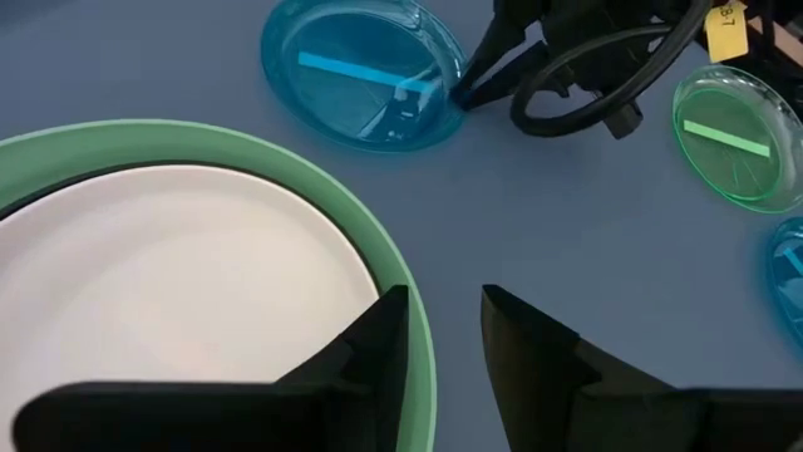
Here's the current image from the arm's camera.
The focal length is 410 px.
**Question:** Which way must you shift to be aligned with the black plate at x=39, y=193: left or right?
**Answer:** From what I can see, left.

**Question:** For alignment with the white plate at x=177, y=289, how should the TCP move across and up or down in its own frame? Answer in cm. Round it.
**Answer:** It's 13 centimeters left and 5 centimeters down.

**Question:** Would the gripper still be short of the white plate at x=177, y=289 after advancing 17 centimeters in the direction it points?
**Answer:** nope

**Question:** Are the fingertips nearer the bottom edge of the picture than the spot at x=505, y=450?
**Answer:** Nope.

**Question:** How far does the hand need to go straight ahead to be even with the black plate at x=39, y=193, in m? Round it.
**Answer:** Still 0.09 meters.

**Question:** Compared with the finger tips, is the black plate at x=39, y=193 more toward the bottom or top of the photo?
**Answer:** The black plate at x=39, y=193 is nearer the top of the photo than the finger tips.

